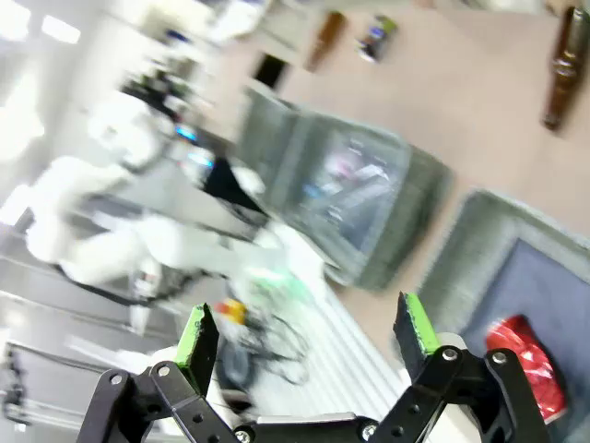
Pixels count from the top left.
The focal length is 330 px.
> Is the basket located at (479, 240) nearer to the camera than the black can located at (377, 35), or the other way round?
the basket
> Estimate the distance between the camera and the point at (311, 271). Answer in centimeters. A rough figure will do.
approximately 58 cm
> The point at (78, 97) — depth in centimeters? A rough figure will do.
approximately 405 cm
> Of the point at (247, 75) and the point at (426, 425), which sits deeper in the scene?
the point at (247, 75)
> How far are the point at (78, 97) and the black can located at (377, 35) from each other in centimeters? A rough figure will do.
approximately 509 cm
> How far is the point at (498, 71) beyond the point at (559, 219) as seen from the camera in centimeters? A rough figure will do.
approximately 10 cm
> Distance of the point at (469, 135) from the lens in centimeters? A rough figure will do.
approximately 45 cm
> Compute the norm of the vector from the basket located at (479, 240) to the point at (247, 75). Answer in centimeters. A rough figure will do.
approximately 199 cm
